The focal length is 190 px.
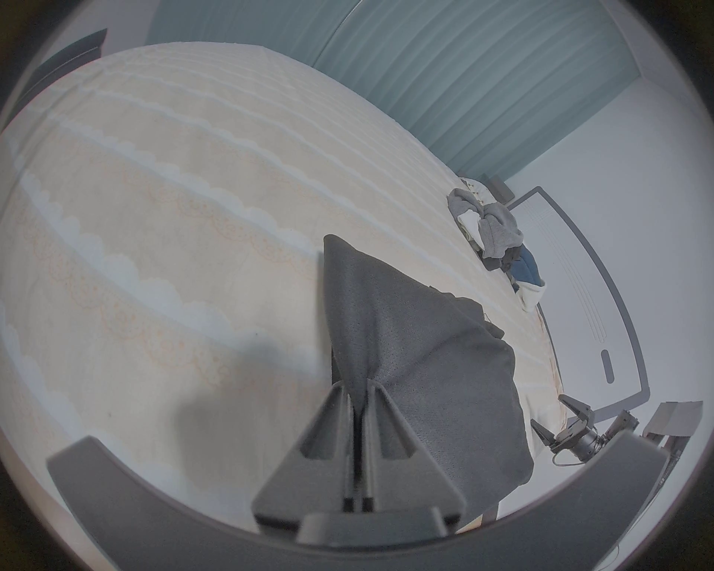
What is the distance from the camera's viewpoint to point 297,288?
0.380 feet

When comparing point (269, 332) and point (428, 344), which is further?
point (428, 344)

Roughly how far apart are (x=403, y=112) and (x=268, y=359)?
62.13 inches

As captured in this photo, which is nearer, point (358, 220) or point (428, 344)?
point (428, 344)

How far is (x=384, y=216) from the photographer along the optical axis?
217 millimetres

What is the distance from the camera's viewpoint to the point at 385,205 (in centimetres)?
23.2

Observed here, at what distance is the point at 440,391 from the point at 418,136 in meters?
1.60

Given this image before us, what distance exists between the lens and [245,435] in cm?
6.6

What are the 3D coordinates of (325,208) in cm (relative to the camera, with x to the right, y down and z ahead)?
(-2.7, -6.8, 16.3)

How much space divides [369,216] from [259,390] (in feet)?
0.59

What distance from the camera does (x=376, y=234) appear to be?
0.623 ft

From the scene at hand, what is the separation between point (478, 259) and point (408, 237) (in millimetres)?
272

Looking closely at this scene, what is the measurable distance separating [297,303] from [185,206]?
0.10 m

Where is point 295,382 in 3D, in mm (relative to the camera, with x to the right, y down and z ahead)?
(-31, 50, 91)

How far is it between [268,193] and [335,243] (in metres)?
0.07

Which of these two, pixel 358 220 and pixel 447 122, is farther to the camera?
pixel 447 122

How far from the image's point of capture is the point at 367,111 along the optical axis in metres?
0.56

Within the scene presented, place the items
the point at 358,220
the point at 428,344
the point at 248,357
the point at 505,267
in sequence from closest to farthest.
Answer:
the point at 248,357 < the point at 428,344 < the point at 358,220 < the point at 505,267

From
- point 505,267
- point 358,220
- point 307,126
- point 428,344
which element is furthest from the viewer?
point 505,267

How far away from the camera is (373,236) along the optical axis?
186 millimetres

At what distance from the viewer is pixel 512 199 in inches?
46.86

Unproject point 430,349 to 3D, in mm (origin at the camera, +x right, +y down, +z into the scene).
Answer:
(61, 52, 147)

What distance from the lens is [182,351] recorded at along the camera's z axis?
0.217 ft
